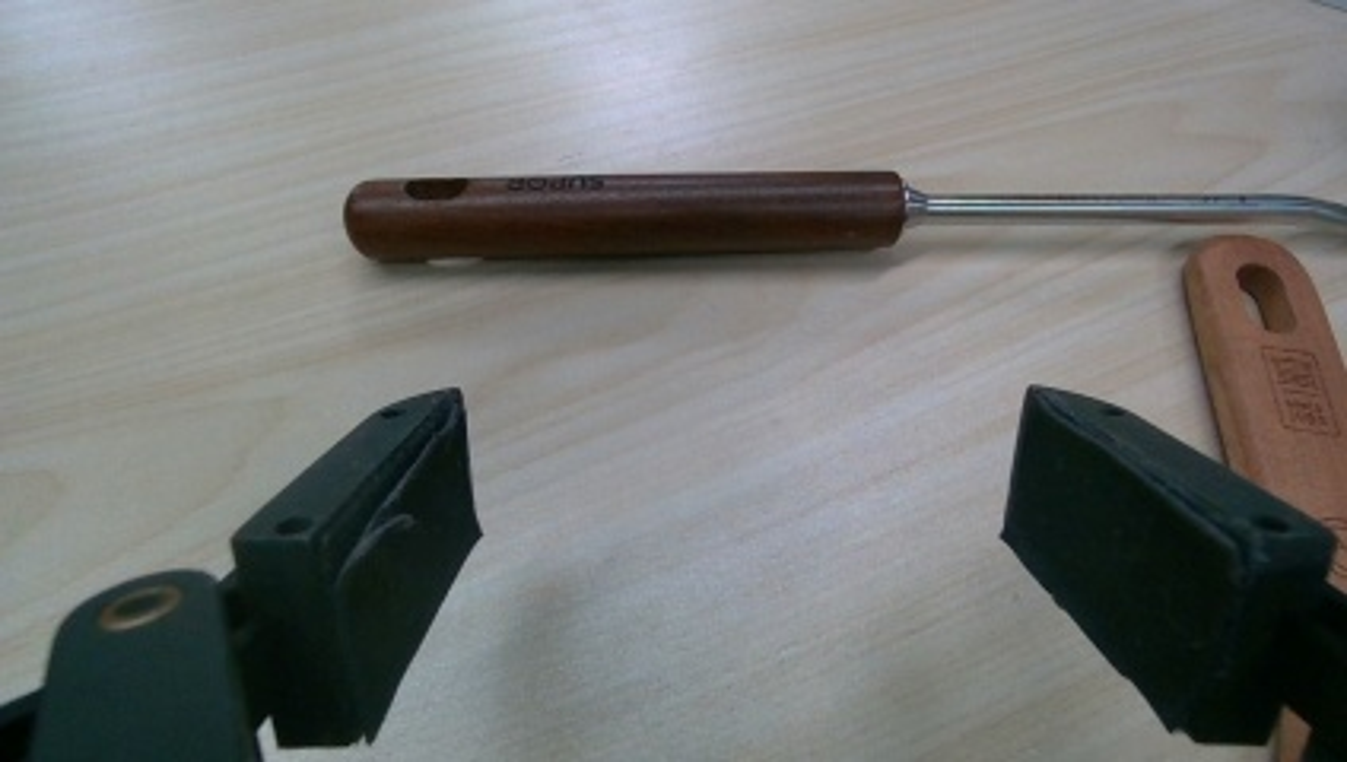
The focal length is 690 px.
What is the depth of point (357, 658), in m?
0.065
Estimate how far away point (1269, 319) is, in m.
0.157
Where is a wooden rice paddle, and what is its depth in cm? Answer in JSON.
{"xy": [1275, 373], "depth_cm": 14.3}
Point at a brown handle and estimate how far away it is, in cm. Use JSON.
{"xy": [614, 214], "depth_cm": 15.5}
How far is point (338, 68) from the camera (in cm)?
20.4
